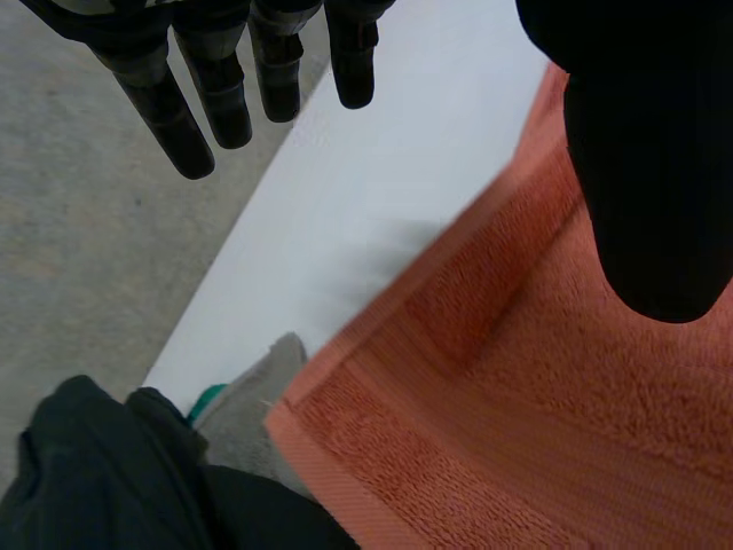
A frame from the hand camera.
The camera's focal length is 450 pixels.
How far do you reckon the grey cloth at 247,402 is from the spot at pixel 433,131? 9.1 inches
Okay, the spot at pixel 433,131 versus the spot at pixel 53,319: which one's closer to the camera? the spot at pixel 433,131
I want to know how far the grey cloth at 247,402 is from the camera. 10.2 inches
